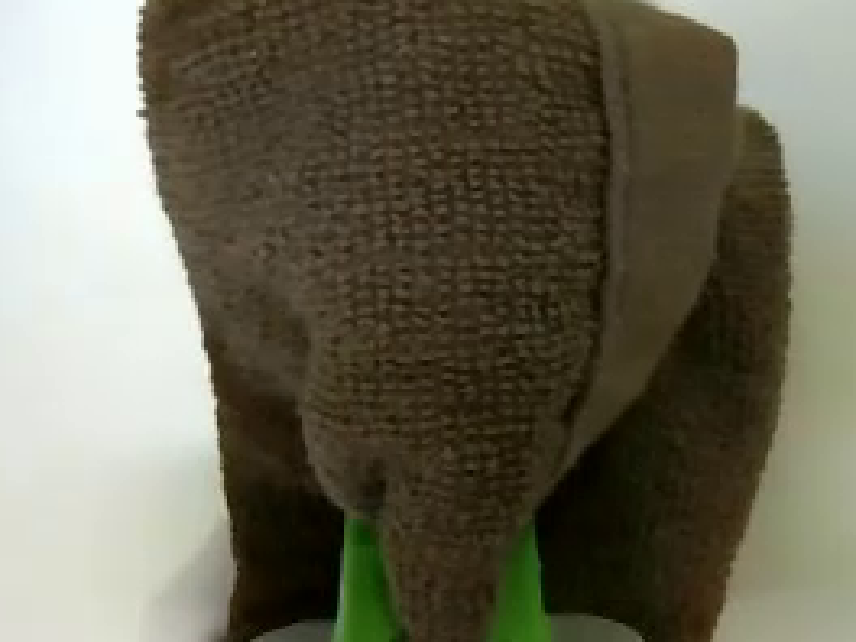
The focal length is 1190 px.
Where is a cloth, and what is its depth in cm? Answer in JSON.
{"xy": [462, 283], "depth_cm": 11.7}
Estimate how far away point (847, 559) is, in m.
0.172
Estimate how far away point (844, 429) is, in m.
0.167
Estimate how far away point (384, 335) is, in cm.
11.8
